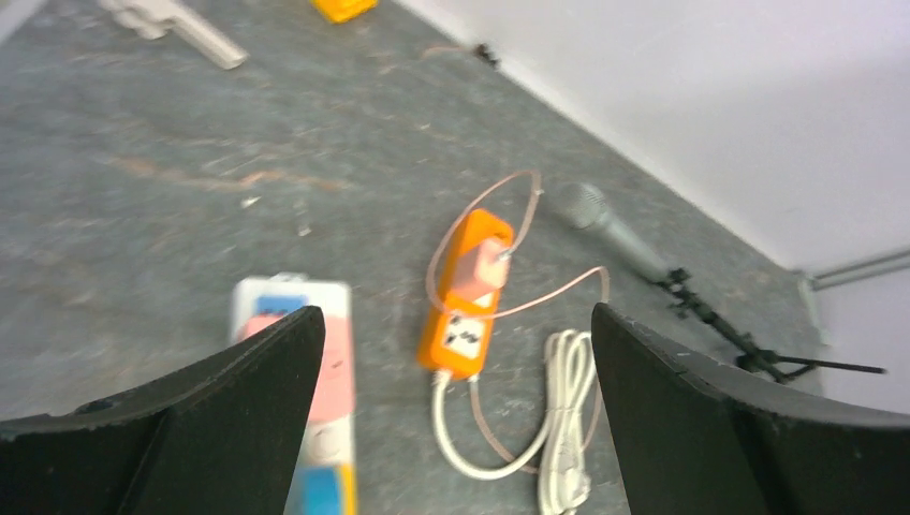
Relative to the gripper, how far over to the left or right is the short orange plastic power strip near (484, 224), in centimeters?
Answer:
2.5 centimeters to the right
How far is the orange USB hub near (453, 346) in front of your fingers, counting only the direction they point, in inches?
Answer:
4.3 inches
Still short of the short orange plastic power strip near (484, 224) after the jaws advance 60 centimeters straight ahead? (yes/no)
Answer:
no
